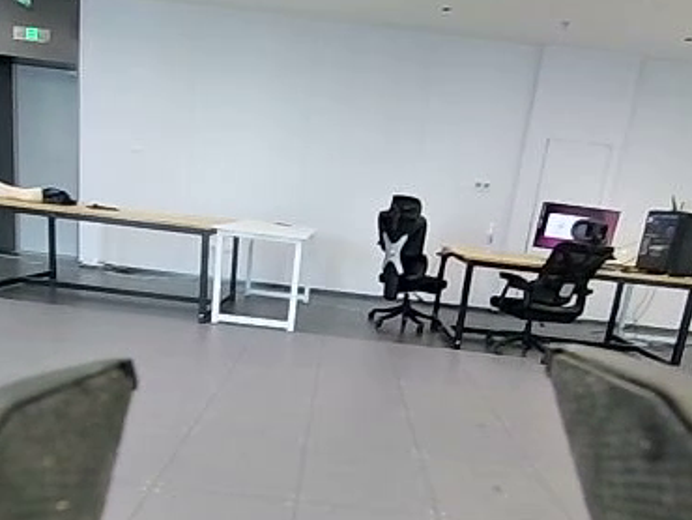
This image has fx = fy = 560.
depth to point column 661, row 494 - 6.4 cm
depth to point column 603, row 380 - 7.8 cm
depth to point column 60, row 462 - 6.8 cm
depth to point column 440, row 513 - 174.3 cm
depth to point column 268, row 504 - 164.6 cm
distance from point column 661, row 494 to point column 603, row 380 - 1.8 cm
